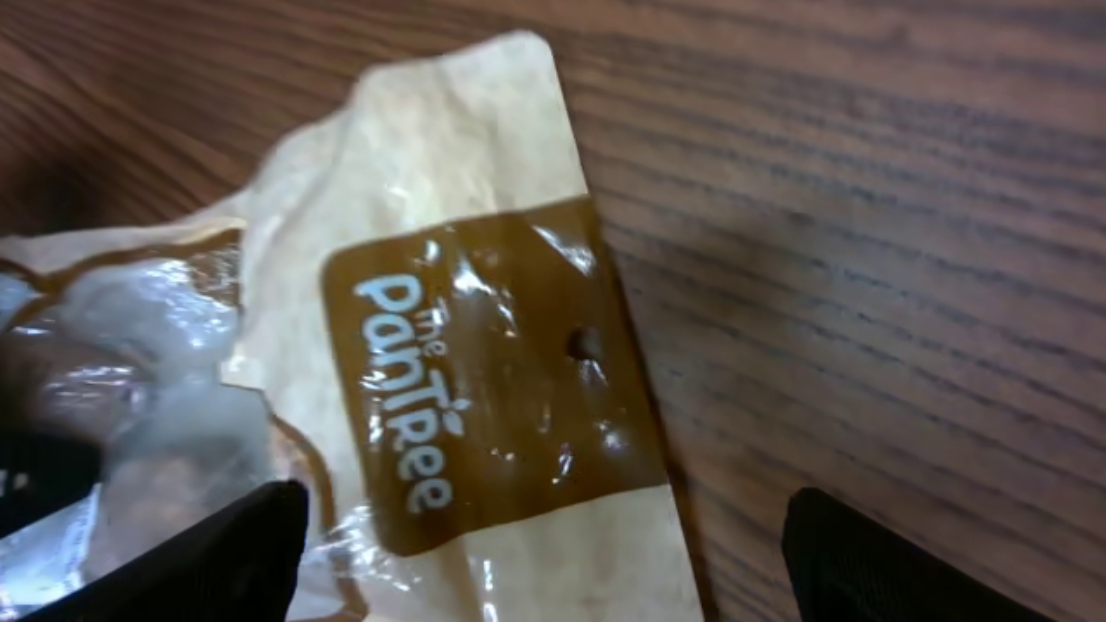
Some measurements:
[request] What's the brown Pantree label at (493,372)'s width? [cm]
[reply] 7.0 centimetres.
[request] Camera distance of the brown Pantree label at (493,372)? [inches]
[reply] 5.1 inches.
